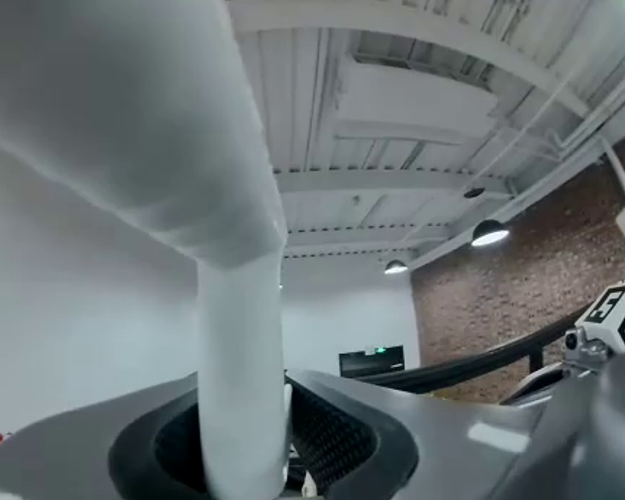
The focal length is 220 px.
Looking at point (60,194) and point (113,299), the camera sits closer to point (60,194).
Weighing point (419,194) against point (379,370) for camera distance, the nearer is point (419,194).
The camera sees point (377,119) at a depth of 1.78 m.
